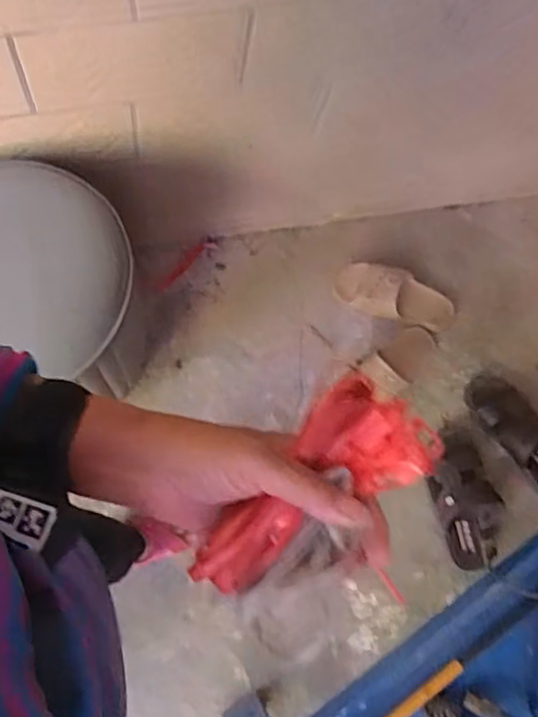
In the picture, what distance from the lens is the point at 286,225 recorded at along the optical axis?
4.535ft

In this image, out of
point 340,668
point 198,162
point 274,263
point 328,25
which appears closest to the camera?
point 328,25

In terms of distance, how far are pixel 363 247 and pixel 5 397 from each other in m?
1.186

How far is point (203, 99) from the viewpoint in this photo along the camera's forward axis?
912 millimetres

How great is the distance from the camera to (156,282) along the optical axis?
1347 mm

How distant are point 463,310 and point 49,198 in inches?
36.12

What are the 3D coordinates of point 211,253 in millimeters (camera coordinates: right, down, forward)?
(-130, -219, 1367)

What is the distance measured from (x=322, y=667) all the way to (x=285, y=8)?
1.096m

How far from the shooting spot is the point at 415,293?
1371 mm

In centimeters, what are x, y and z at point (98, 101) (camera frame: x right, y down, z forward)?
(-24.0, -35.2, 87.9)

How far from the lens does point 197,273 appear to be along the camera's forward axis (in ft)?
4.410

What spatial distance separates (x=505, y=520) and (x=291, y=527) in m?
1.043

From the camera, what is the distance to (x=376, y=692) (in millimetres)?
907

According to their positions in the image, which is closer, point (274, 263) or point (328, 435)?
point (328, 435)

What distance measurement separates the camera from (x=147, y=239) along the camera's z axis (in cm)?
134.9

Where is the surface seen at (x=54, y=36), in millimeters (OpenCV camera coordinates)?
(-260, -383, 755)

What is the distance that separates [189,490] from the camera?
0.324 metres

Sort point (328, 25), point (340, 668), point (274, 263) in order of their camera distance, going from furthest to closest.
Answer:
point (274, 263), point (340, 668), point (328, 25)

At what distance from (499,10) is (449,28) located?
62 mm

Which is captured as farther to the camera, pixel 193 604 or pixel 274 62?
pixel 193 604

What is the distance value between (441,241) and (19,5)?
39.49 inches

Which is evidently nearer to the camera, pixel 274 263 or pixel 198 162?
pixel 198 162

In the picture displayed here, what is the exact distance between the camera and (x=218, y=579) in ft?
1.070
